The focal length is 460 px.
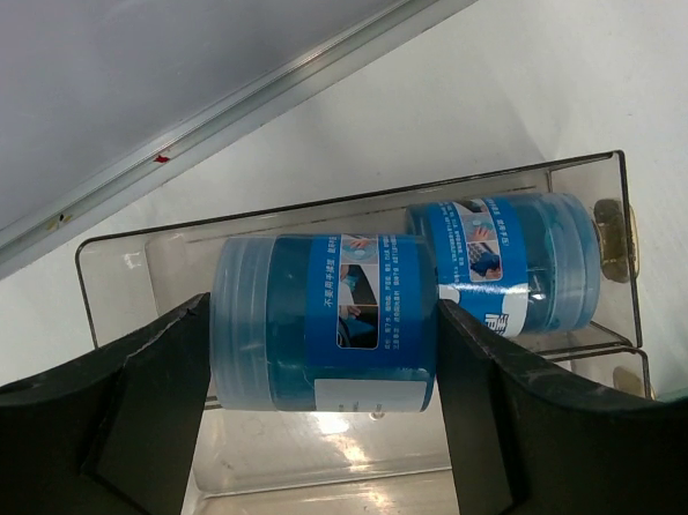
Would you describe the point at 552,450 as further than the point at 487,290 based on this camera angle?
No

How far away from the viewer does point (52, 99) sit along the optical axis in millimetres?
175

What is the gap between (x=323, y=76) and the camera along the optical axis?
0.792 ft

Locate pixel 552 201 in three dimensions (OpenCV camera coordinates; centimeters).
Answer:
(8.6, -2.3, 18.7)

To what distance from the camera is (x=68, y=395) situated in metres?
0.07

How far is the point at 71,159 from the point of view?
0.23m

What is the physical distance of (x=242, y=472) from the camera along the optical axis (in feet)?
0.85

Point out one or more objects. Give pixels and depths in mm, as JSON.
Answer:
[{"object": "blue jar", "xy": [322, 322], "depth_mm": 132}, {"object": "tray wall", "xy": [327, 203], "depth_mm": 233}]

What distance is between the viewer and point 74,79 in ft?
0.56

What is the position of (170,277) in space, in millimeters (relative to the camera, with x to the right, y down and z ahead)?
(-96, 11, 251)

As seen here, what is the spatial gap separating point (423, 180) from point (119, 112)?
15.2 cm

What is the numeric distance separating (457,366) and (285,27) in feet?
0.58

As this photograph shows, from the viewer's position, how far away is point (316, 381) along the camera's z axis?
0.436 feet

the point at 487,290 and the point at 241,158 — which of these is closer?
the point at 487,290

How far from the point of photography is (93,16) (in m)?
0.14

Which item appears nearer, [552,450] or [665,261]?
[552,450]

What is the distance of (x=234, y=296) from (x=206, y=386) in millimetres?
29
